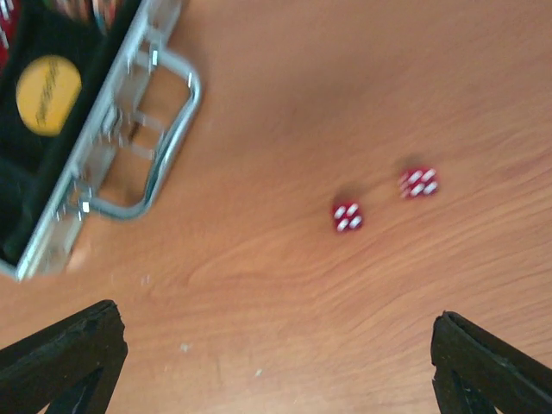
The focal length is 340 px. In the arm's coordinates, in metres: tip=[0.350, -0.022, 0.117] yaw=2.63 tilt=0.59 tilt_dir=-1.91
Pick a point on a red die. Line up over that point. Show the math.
Red die: pixel (348, 216)
Spot straight below the gripper: (303, 278)
Error right in the image ≈ 0.026 m
Error up in the image ≈ 0.035 m
Image right, in the arm's axes = (cos(yaw), sin(yaw)) = (cos(2.63), sin(2.63)) = (-0.872, 0.490)
Image up, in the arm's axes = (-sin(yaw), cos(yaw)) = (-0.490, -0.872)
Move = error right × image right + error up × image up = 0.026 × (-0.872, 0.490) + 0.035 × (-0.490, -0.872) = (-0.040, -0.018) m
Target = tip + move = (0.350, -0.022) + (-0.040, -0.018) = (0.310, -0.040) m
Length of the move = √((-0.040)² + (-0.018)²) = 0.044 m
Lined up before moving (within 0.02 m)? 0.044 ≥ 0.02, so no
